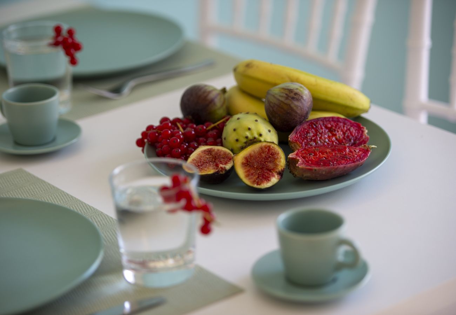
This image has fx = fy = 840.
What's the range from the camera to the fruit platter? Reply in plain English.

That's 92.9 cm.

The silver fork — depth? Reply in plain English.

Maybe 121.7 cm.

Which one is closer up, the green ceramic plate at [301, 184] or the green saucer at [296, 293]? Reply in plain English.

The green saucer is closer.

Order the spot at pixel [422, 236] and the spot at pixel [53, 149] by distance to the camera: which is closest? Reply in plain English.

The spot at pixel [422, 236].

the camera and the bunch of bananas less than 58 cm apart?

no

